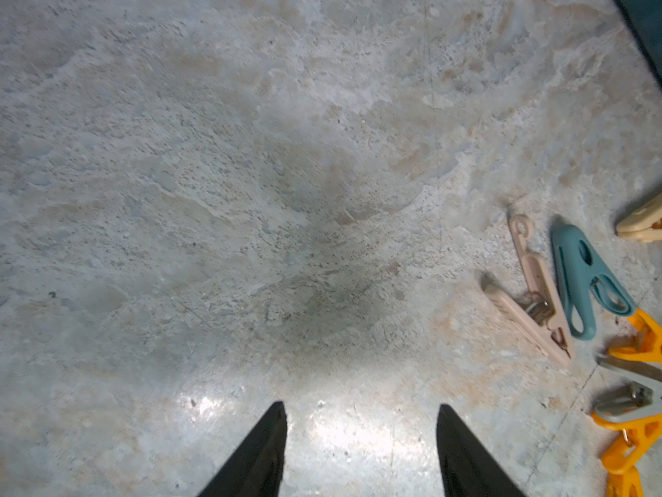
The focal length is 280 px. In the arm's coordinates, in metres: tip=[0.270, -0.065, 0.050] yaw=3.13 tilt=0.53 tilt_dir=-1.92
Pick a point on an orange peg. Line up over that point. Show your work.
Orange peg: pixel (656, 347)
Where the gripper would land: (345, 365)
Error right in the image ~ 0.181 m
Error up in the image ~ -0.001 m
Image right, in the arm's axes = (cos(yaw), sin(yaw)) = (cos(3.13), sin(3.13)) = (-1.000, 0.012)
Image up, in the arm's axes = (-sin(yaw), cos(yaw)) = (-0.012, -1.000)
Move = error right * image right + error up * image up = 0.181 * (-1.000, 0.012) + (-0.001) * (-0.012, -1.000) = (-0.181, 0.003) m
Goal = tip + move = (0.270, -0.065) + (-0.181, 0.003) = (0.089, -0.062) m
Distance to move = sqrt((-0.181)**2 + 0.003**2) = 0.181 m
Lined up before the move (within 0.02 m)? 0.181 >= 0.02, so no
